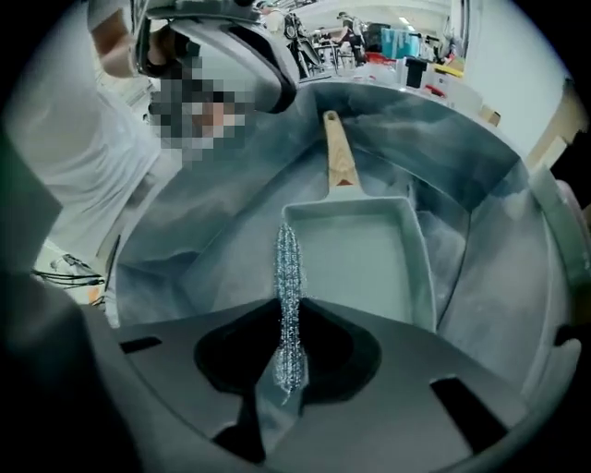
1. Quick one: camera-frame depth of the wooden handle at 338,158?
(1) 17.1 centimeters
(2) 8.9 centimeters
(1) 17.1 centimeters
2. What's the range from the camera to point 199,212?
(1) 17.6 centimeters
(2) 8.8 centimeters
(1) 17.6 centimeters
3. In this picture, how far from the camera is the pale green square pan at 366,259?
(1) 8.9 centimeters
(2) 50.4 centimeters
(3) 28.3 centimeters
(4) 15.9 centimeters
(4) 15.9 centimeters
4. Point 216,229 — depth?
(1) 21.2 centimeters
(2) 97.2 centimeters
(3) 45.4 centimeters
(1) 21.2 centimeters
